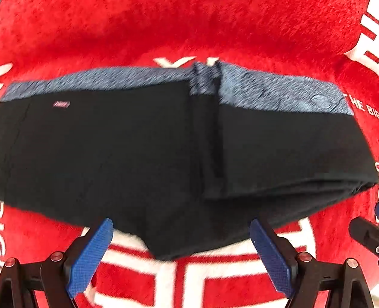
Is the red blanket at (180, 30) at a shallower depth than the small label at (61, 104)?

no

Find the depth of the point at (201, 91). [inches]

7.6 in

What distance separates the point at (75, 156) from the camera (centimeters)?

17.9 cm

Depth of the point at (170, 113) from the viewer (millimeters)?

205 mm

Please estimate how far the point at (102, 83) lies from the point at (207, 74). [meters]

0.135 m

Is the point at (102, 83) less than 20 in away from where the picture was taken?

yes

